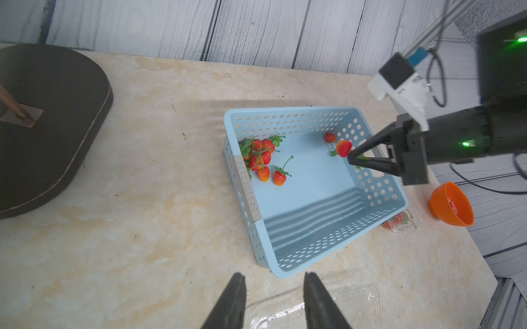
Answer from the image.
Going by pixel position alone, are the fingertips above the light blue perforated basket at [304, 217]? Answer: no
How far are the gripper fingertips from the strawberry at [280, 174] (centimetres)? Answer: roughly 22.6 centimetres
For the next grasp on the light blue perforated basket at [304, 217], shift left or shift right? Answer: right
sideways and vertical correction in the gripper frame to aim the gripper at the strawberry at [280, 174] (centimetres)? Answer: 2.3 centimetres right, 5.9 centimetres down
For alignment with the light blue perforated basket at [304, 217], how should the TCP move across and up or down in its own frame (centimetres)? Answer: 6.5 centimetres right, 12.7 centimetres down
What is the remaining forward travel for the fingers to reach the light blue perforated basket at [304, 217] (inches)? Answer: roughly 7.6 inches
